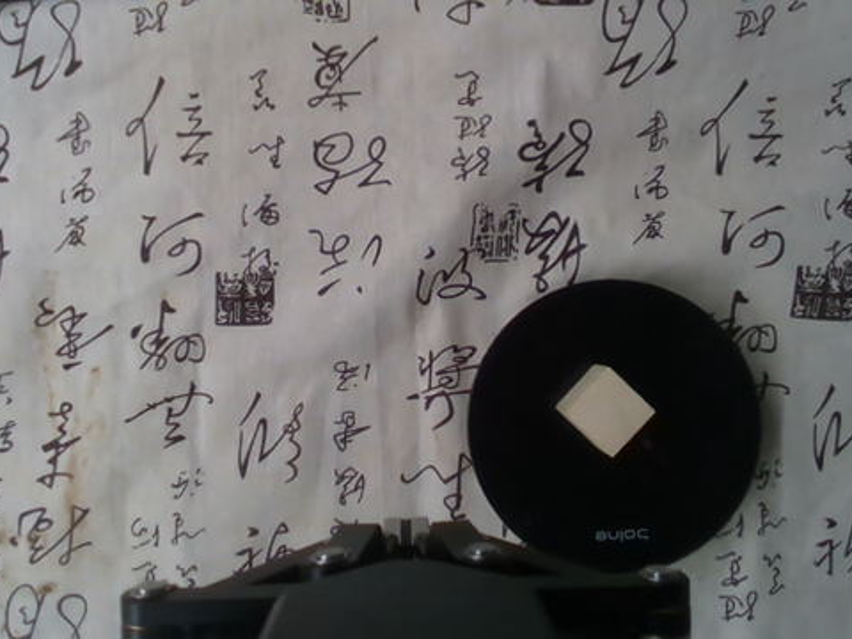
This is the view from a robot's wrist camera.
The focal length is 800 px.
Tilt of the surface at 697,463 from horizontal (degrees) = 0 deg
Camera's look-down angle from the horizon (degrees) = 89 deg
